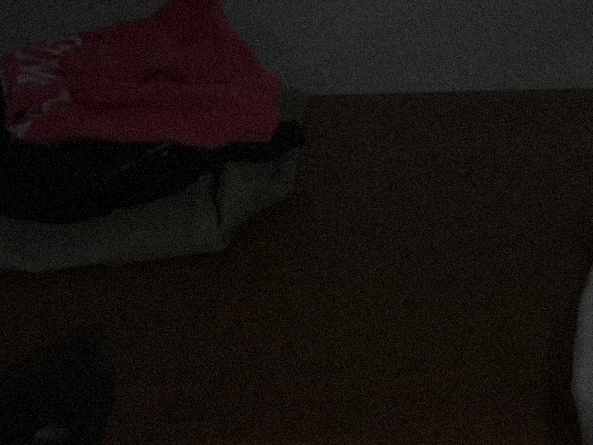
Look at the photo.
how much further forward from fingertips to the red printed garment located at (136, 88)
32.2 centimeters

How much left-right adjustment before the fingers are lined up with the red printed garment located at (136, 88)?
18.4 centimeters to the left

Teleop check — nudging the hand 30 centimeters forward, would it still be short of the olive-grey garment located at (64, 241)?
no

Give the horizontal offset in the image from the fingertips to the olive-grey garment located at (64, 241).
21.7 centimeters to the left

